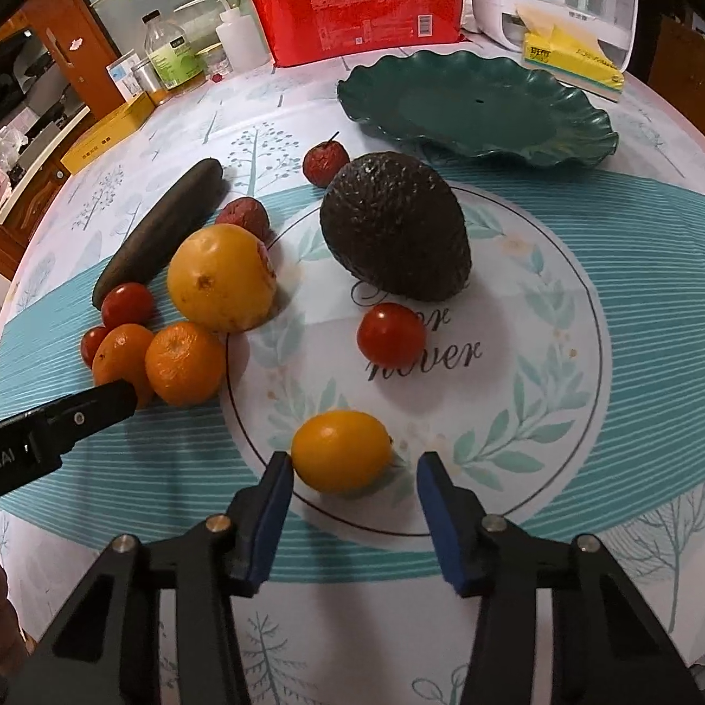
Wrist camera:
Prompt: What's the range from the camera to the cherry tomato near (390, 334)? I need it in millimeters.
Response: around 126 mm

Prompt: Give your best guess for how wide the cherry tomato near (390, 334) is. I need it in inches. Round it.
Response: around 1 in

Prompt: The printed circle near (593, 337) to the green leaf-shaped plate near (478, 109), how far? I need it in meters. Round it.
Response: around 0.21 m

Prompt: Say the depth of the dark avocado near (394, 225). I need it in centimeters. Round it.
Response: around 11 cm

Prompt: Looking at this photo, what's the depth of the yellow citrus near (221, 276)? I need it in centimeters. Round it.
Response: around 13 cm

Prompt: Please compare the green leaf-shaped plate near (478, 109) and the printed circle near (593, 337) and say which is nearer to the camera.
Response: the printed circle

